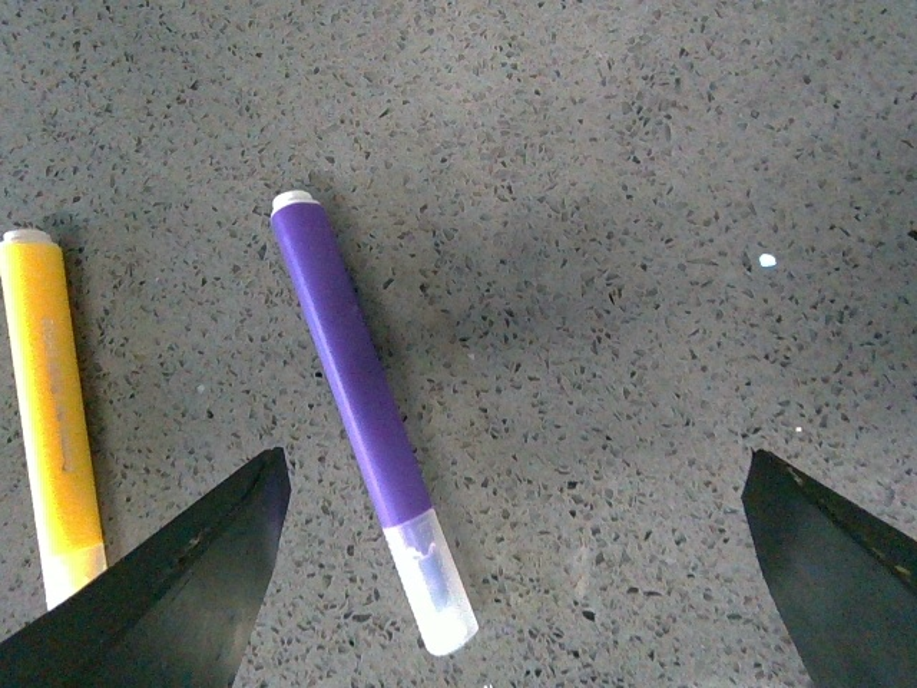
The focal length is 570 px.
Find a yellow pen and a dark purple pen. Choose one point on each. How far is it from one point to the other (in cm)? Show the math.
Yellow pen: pixel (62, 483), depth ≈ 16.1 cm
Dark purple pen: pixel (354, 373), depth ≈ 15.4 cm
Offset across the image ≈ 9.0 cm
Depth offset = 16.1 − 15.4 = 0.7 cm
Distance = √(offset across the image² + depth offset²) = √(9.0² + 0.7²) = 9.0 cm
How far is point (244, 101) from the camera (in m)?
0.177
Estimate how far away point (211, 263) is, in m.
0.173
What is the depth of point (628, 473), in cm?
15.3
